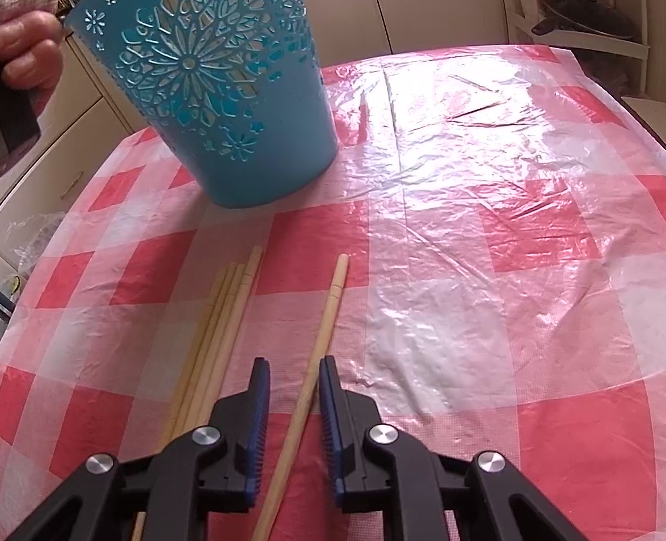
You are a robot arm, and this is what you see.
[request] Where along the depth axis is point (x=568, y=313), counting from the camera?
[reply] 4.5in.
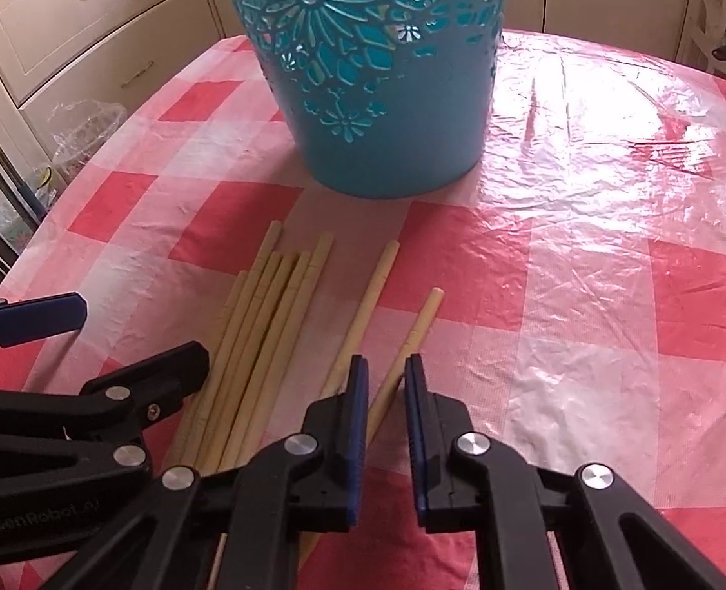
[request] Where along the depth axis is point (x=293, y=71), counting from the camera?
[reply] 5.1in.
